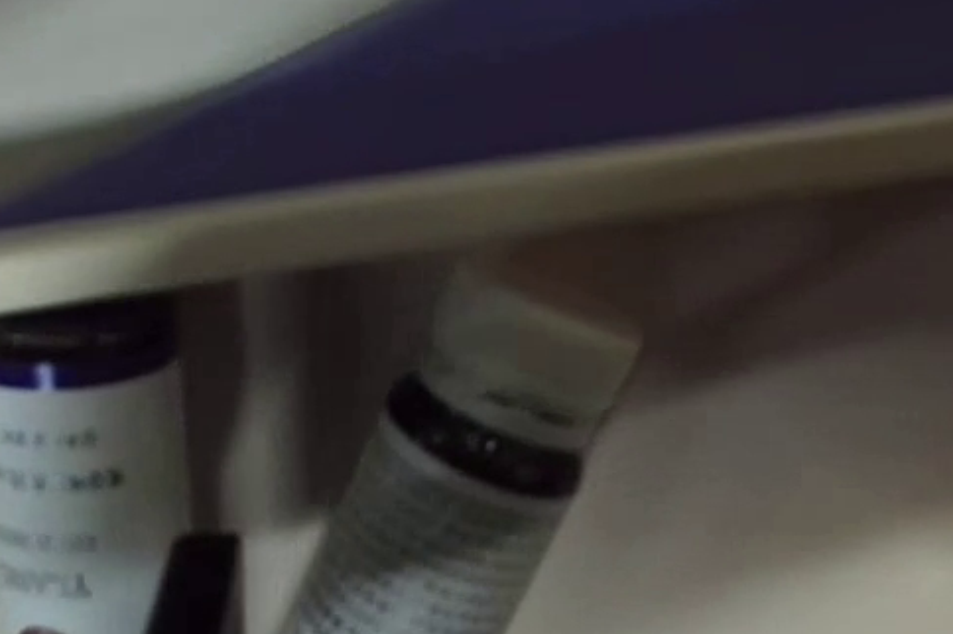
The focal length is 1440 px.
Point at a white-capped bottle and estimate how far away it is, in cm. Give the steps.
Pixel: (461, 491)
Opposite edges: (341, 502), (527, 588)
Span in pixels = sqrt((527 - 341)^2 + (588 - 502)^2) = 205 px
True span ≈ 2.3 cm
Depth = focal length * true span / span in pixels = 1440 * 2.3 / 205 = 16.2 cm
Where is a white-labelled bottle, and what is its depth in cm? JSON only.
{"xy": [75, 388], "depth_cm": 15.6}
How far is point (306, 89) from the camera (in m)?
0.165
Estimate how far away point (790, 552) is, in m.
0.177
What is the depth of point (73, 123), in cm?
17.0
